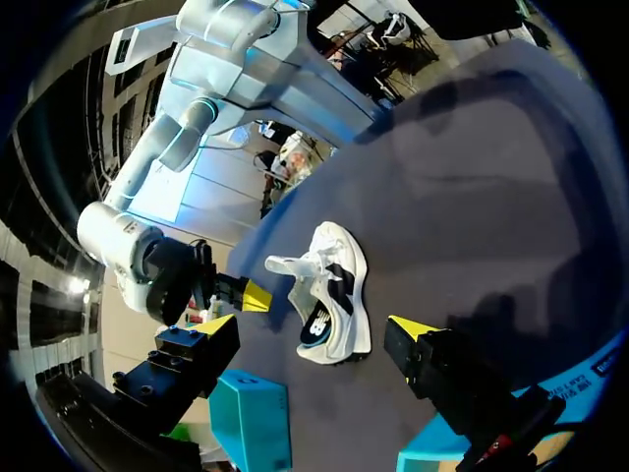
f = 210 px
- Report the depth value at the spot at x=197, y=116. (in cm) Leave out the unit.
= 51.3
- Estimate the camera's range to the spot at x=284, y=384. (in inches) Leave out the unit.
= 18.5
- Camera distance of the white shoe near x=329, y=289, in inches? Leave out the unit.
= 13.2
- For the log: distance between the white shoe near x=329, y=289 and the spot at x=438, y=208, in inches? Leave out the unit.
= 9.1
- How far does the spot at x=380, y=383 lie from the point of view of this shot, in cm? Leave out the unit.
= 28.3
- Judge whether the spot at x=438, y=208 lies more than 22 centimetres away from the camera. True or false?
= True.
